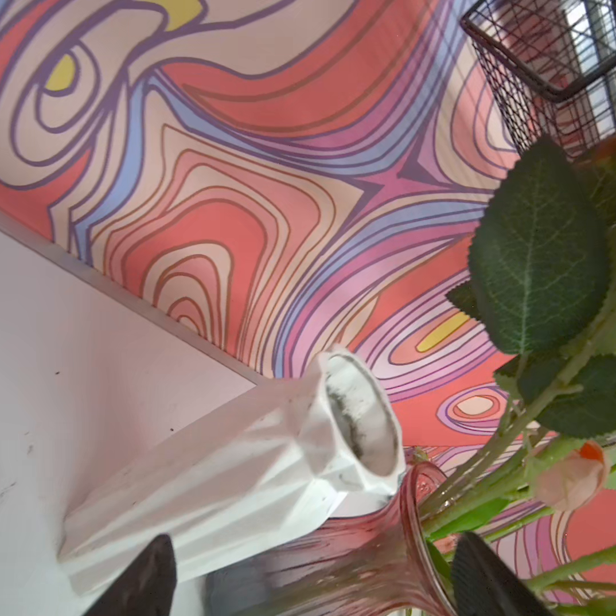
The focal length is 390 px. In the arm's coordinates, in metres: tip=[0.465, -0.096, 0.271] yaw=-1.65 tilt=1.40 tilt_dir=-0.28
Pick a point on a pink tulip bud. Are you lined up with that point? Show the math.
Pink tulip bud: pixel (569, 483)
Spot straight below the gripper: below the image
Offset right in the image ≈ 0.144 m
Offset up in the image ≈ 0.062 m
Image right, in the arm's axes = (cos(yaw), sin(yaw)) = (cos(-1.65), sin(-1.65)) = (-0.079, -0.997)
Image up, in the arm's axes = (-sin(yaw), cos(yaw)) = (0.997, -0.079)
Move = offset right · image right + offset up · image up = 0.144 · (-0.079, -0.997) + 0.062 · (0.997, -0.079) = (0.050, -0.148) m
Target = tip + move = (0.465, -0.096) + (0.050, -0.148) = (0.515, -0.244) m
Distance to move = √(0.050² + (-0.148)²) = 0.156 m
Lined up (within 0.02 m)? 0.156 ≥ 0.02, so no
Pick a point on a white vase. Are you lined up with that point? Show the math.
White vase: pixel (244, 481)
Spot straight below the gripper: below the image
Offset right in the image ≈ 0.031 m
Offset up in the image ≈ 0.059 m
Image right, in the arm's axes = (cos(yaw), sin(yaw)) = (cos(-1.65), sin(-1.65)) = (-0.079, -0.997)
Image up, in the arm's axes = (-sin(yaw), cos(yaw)) = (0.997, -0.079)
Move = offset right · image right + offset up · image up = 0.031 · (-0.079, -0.997) + 0.059 · (0.997, -0.079) = (0.056, -0.036) m
Target = tip + move = (0.465, -0.096) + (0.056, -0.036) = (0.521, -0.132) m
Distance to move = √(0.056² + (-0.036)²) = 0.067 m
Lined up (within 0.02 m)? 0.067 ≥ 0.02, so no
